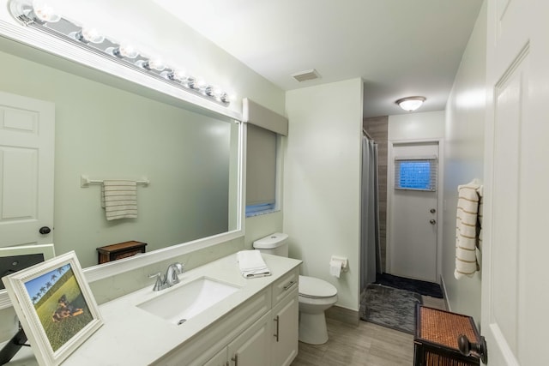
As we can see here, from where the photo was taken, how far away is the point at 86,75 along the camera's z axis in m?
1.20

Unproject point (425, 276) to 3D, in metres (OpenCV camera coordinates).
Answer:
(2.16, 1.34, 3.58)

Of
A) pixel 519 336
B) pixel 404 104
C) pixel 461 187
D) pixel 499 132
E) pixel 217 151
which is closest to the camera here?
pixel 519 336

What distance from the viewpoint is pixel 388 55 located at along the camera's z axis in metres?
2.02

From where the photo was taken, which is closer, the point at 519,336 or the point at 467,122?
the point at 519,336

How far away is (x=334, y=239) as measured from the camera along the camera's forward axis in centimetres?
257

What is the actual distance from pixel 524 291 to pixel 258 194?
2088mm

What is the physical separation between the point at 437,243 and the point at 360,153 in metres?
2.10

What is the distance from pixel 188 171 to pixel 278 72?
1.30 m

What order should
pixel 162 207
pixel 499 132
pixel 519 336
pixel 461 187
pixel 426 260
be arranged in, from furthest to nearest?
pixel 426 260, pixel 162 207, pixel 461 187, pixel 499 132, pixel 519 336

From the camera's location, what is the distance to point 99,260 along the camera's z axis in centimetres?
124

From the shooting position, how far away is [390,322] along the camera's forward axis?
8.15ft

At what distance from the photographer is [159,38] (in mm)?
1504

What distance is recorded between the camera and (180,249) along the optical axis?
1615mm

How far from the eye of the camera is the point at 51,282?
88 centimetres

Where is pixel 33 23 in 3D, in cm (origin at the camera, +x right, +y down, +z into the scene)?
(-97, -64, 101)

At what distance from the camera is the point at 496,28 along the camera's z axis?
746mm

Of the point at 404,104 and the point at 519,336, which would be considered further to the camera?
the point at 404,104

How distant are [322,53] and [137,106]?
1.44 metres

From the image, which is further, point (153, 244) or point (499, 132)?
point (153, 244)

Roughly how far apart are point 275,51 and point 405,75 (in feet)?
4.20

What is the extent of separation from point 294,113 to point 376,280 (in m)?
2.57

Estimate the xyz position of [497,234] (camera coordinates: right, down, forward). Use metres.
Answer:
(0.61, 0.14, 0.68)
